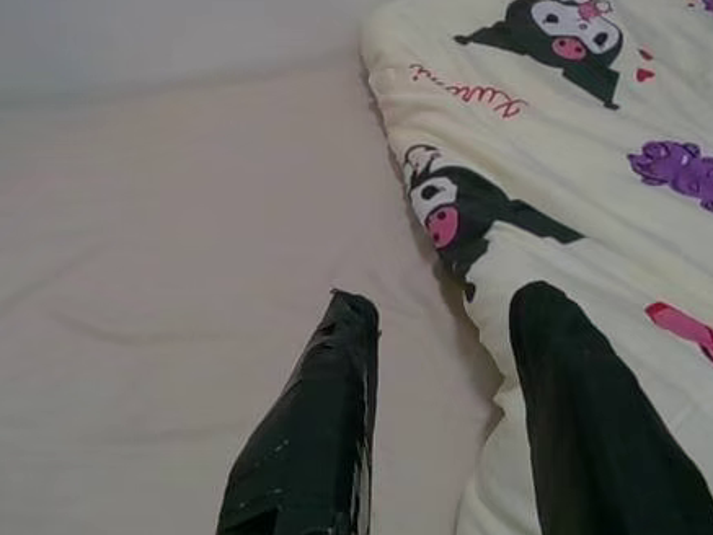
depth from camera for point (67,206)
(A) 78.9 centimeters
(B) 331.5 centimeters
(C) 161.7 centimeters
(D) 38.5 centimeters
(A)
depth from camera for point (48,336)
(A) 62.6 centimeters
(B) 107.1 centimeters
(A)
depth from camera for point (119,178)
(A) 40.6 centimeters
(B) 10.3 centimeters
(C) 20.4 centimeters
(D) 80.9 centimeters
(D)
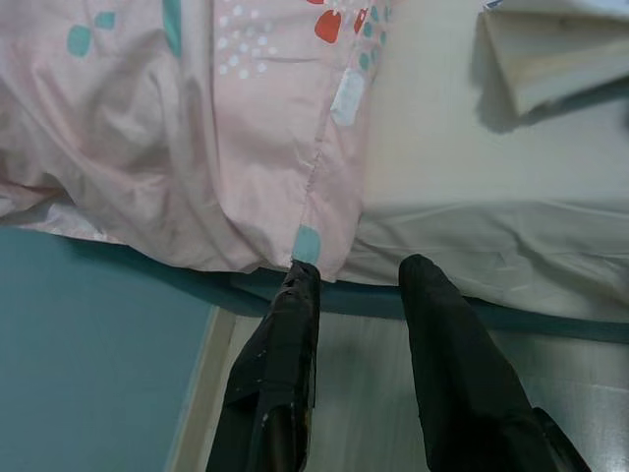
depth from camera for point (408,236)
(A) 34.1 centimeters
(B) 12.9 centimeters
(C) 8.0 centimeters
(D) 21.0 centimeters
(A)
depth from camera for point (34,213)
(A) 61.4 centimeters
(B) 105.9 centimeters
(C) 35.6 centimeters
(C)
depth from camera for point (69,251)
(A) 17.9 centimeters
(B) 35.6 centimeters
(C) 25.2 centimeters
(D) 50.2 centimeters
(D)
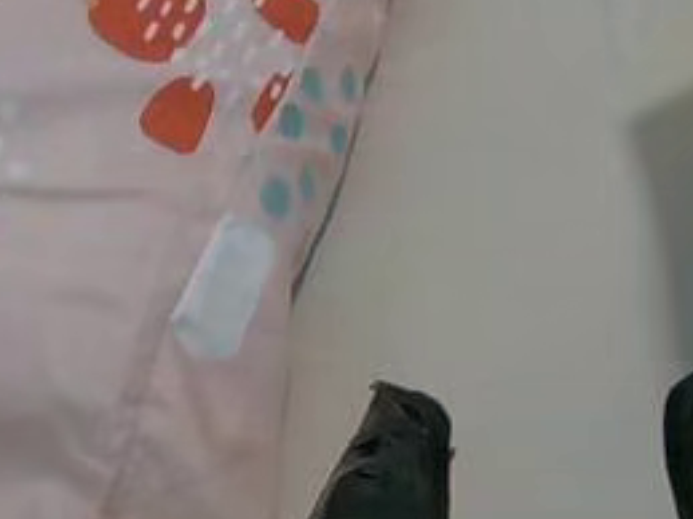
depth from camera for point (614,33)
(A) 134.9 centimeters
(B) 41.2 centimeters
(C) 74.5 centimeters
(B)
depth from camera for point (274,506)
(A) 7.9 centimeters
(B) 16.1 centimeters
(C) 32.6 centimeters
(C)
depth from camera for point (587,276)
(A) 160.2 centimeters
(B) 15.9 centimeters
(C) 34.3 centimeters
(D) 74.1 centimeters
(C)
